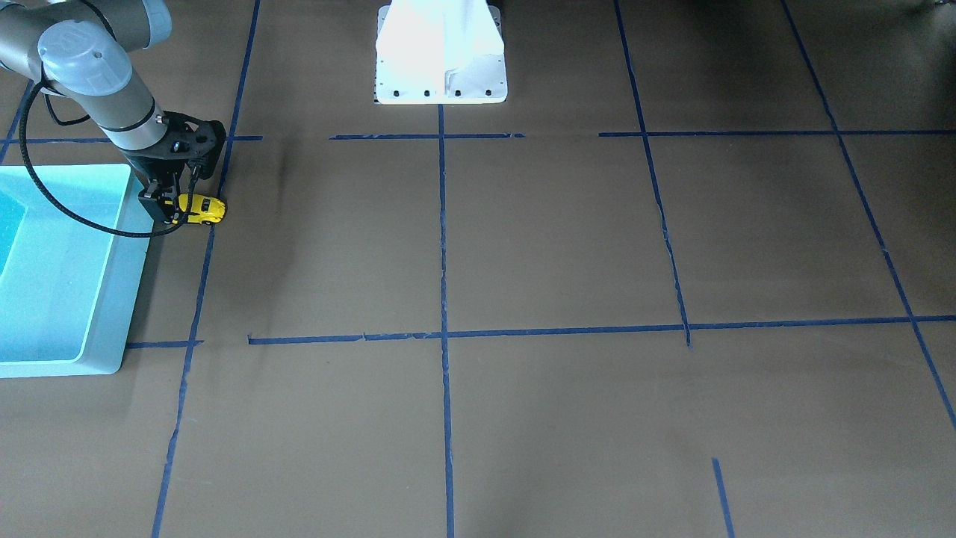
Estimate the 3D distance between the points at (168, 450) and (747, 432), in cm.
86.3
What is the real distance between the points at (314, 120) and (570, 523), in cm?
83.6
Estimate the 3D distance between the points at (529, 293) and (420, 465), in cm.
32.2
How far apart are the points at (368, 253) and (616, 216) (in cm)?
44.9
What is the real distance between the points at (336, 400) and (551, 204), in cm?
49.9
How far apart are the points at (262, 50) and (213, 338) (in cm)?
61.5
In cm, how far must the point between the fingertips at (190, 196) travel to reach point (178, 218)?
5.9
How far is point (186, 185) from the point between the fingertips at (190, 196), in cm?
8.4
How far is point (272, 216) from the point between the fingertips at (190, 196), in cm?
13.0
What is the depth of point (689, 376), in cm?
81.9
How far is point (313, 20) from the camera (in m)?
1.108
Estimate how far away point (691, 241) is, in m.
0.925
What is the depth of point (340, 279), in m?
0.866
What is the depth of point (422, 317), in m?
0.844
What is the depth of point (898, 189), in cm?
99.5
